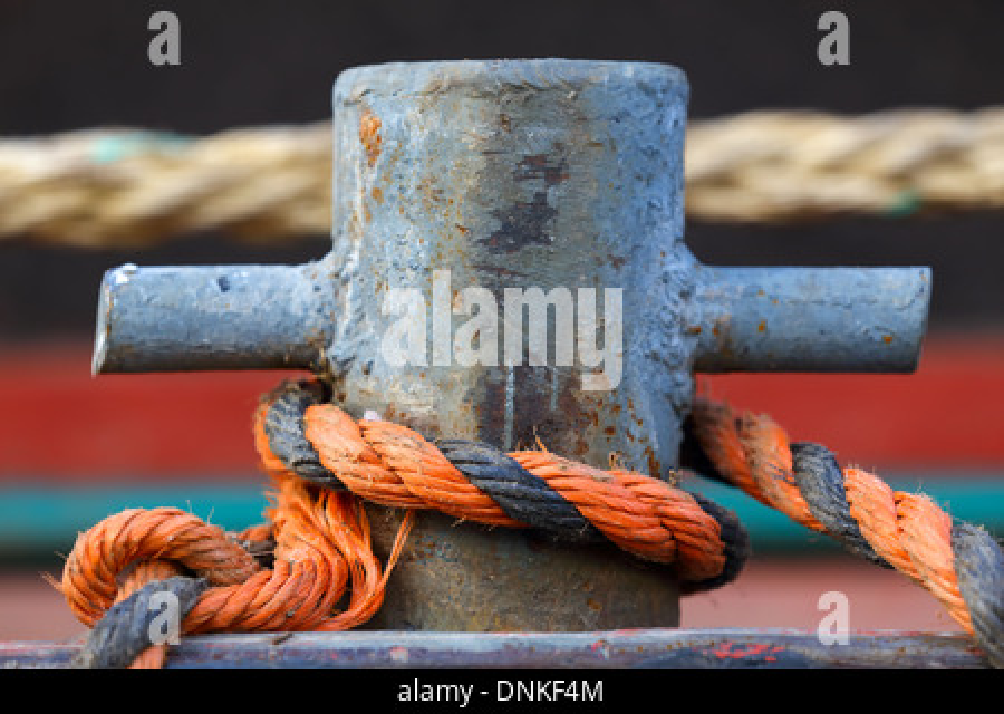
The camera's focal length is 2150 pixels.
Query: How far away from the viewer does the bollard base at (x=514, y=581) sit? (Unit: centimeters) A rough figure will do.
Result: Roughly 69 centimeters.
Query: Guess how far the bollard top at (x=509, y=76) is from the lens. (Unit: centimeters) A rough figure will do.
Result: 68 centimeters or so.
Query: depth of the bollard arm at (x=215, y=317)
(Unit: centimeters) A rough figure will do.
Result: The bollard arm at (x=215, y=317) sits about 71 centimeters away.
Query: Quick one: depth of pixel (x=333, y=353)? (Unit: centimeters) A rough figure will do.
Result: The depth is 71 centimeters.
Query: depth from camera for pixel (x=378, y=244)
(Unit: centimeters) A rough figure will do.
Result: Depth: 70 centimeters.
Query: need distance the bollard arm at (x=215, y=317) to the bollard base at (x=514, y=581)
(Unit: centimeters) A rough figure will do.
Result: Around 13 centimeters, point to point.
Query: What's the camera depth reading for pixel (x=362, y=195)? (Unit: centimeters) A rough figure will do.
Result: About 71 centimeters.
